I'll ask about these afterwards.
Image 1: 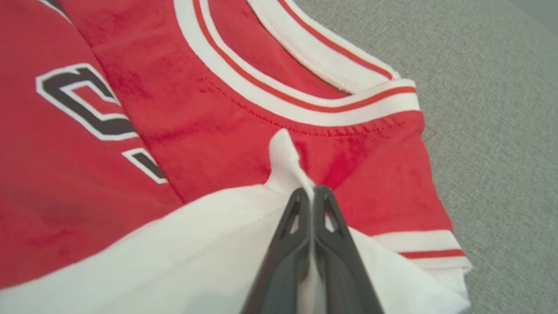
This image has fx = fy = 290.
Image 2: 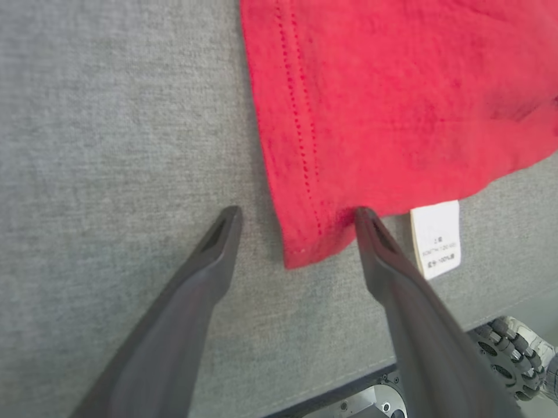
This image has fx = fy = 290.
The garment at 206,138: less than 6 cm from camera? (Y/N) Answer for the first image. N
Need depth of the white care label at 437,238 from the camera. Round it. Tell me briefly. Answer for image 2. The depth is 13 cm.
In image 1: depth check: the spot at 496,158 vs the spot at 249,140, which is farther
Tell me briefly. The spot at 496,158.
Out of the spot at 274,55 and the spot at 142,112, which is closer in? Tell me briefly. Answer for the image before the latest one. The spot at 142,112 is closer to the camera.
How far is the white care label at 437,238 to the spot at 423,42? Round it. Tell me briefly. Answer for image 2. approx 8 cm
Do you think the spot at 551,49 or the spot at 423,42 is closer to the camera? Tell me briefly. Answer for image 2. The nearer one is the spot at 423,42.
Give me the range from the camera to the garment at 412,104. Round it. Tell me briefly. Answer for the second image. Roughly 11 cm.
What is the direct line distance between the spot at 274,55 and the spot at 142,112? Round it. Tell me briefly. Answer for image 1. It's about 7 cm.
